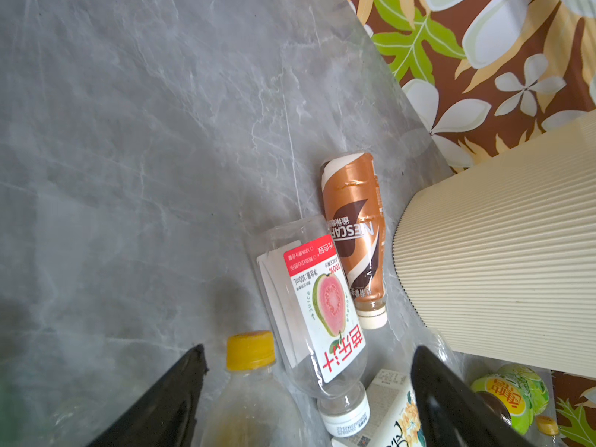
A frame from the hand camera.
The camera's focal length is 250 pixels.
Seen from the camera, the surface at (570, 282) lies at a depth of 20 centimeters.
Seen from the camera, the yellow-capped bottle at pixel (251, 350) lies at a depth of 15 centimeters.
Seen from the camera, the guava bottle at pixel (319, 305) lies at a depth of 19 centimeters.
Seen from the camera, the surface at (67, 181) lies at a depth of 16 centimeters.
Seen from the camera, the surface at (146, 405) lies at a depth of 7 centimeters.
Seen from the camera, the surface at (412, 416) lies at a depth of 21 centimeters.
